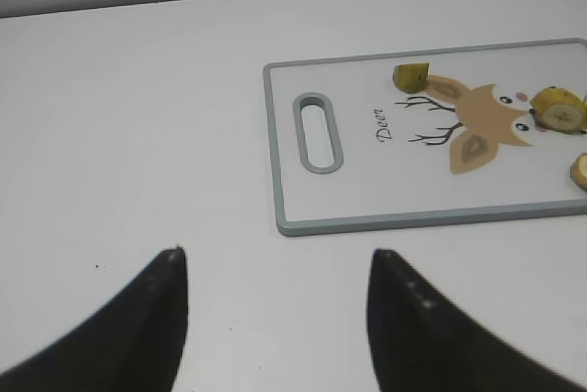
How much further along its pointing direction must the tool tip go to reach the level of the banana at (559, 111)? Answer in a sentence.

Measured along the approach axis, the fingertips are short of the banana at (559, 111) by 0.341 m.

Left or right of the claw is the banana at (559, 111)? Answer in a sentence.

To reach the banana at (559, 111), the hand has to go right.

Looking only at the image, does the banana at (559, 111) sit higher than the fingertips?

Yes.

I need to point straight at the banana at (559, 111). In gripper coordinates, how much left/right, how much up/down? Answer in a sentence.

Aligning the claw with the banana at (559, 111) in the gripper frame takes 0.262 m to the right and 0.050 m down.

